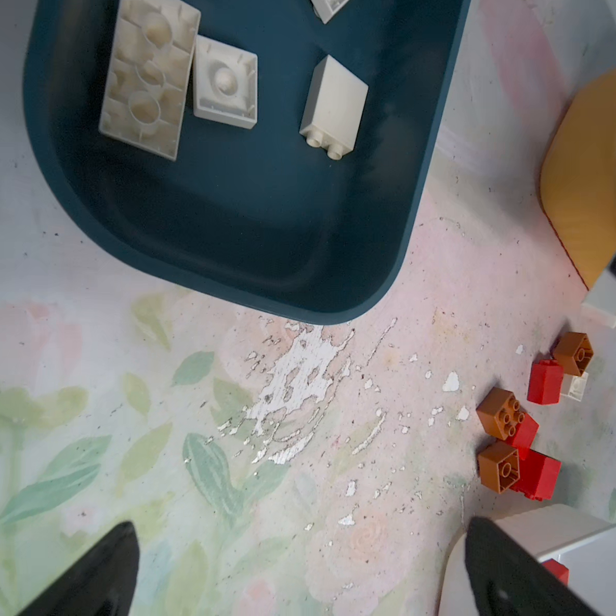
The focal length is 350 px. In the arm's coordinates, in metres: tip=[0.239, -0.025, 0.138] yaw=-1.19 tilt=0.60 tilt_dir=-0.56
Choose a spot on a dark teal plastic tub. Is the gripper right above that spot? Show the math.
Dark teal plastic tub: at (274, 227)
Going straight down, the gripper lands at: (197, 392)
Error right in the image ≈ 0.048 m
Error up in the image ≈ 0.090 m
Image right, in the arm's axes = (cos(yaw), sin(yaw)) = (cos(-1.19), sin(-1.19)) = (0.372, -0.928)
Image up, in the arm's axes = (-sin(yaw), cos(yaw)) = (0.928, 0.372)
Move = error right * image right + error up * image up = 0.048 * (0.372, -0.928) + 0.090 * (0.928, 0.372) = (0.101, -0.011) m
Goal = tip + move = (0.239, -0.025) + (0.101, -0.011) = (0.340, -0.036) m
Length of the move = sqrt(0.101^2 + (-0.011)^2) = 0.102 m
Lined up (within 0.02 m)? 0.102 >= 0.02, so no
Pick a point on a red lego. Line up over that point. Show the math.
Red lego: at (548, 370)
Going straight down, the gripper lands at: (197, 392)
Error right in the image ≈ 0.341 m
Error up in the image ≈ -0.026 m (measured in the arm's xy plane; from this camera angle, the point appears above the landing spot)
Image right, in the arm's axes = (cos(yaw), sin(yaw)) = (cos(-1.19), sin(-1.19)) = (0.372, -0.928)
Image up, in the arm's axes = (-sin(yaw), cos(yaw)) = (0.928, 0.372)
Move = error right * image right + error up * image up = 0.341 * (0.372, -0.928) + (-0.026) * (0.928, 0.372) = (0.103, -0.326) m
Goal = tip + move = (0.239, -0.025) + (0.103, -0.326) = (0.342, -0.351) m
Length of the move = sqrt(0.103^2 + (-0.326)^2) = 0.342 m
Lined up to begin with (within 0.02 m)? 0.342 >= 0.02, so no
